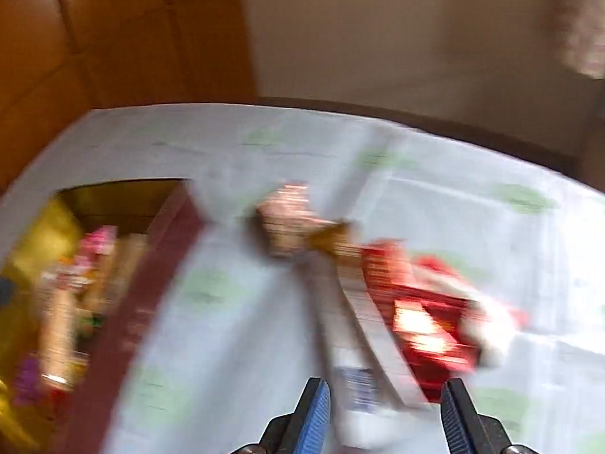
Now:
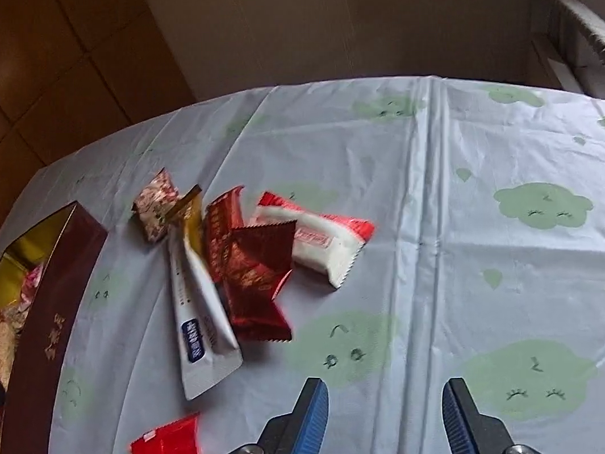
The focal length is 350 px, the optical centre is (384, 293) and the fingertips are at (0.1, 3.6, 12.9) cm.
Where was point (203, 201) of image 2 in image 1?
[354, 238]
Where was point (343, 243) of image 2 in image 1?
[503, 329]
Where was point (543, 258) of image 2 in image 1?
out of view
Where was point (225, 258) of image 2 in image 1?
[389, 313]
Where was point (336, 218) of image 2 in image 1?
[495, 303]
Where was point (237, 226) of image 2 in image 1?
[406, 284]
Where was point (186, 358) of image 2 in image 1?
[345, 404]
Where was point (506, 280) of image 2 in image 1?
out of view
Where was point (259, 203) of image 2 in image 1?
[418, 262]
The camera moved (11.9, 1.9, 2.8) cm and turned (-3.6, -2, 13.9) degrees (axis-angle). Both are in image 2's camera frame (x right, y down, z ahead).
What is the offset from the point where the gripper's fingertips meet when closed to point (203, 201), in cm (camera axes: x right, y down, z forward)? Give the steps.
Same point in image 1: (354, 238)
Lens distortion: too large to triangulate
Depth ≈ 26.6 cm
Right of the camera ≈ -15.7 cm
Down from the camera ≈ -7.9 cm
From the fingertips = (right, down, depth) - fingertips = (-15.7, -7.9, 26.6) - (0.1, 3.6, 12.9) = (-15.8, -11.5, 13.7) cm
Is that point where the fingertips would close? no
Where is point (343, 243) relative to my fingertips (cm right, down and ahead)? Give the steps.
Same point in image 1: (503, 329)
Lens distortion: small
With the camera's turn undone = (503, 329) rotated by (3.6, 2, -13.9) degrees = (519, 276)
Shift in x = 519 - 343 = 176 px
Pixels from centre = 519 - 384 = 135 px
Depth = (focal length * move right - pixels from centre * move ahead) / shift = (350 * 11.9 - 135 * 2.8) / 176 = (4165 - 378) / 176 = 3787 / 176 = 21.5 cm
Right of the camera = (x - centre x) * depth / focal length = (343 - 384) * 21.5 / 350 = -2.5 cm
Down from the camera = (y - centre y) * depth / focal length = (243 - 293) * 21.5 / 350 = -3.1 cm
From the fingertips = (right, down, depth) - fingertips = (-2.5, -3.1, 21.5) - (0.1, 3.6, 12.9) = (-2.6, -6.7, 8.6) cm
Is that point where the fingertips would close? no
